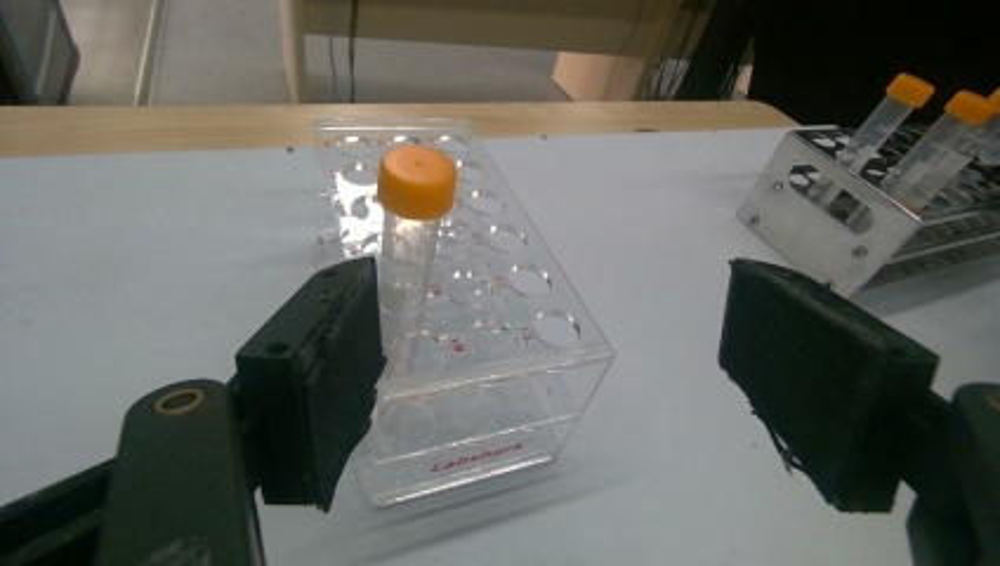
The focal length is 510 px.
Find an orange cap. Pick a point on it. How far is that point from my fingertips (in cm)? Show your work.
Where the fingertips would meet: pixel (545, 292), depth ~ 11.2 cm
Orange cap: pixel (418, 173), depth ~ 13.5 cm
Ahead = object depth - fingertip depth = 13.5 - 11.2 = 2.3 cm
Right of the fingertips ~ -3.1 cm
Down from the fingertips ~ -3.1 cm
Total distance = sqrt(ahead**2 + right**2 + down**2) = sqrt(2.3**2 + (-3.1)**2 + (-3.1)**2) = 5.0 cm
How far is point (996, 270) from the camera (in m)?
0.417
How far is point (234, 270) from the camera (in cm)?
25.9
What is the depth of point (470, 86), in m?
2.136
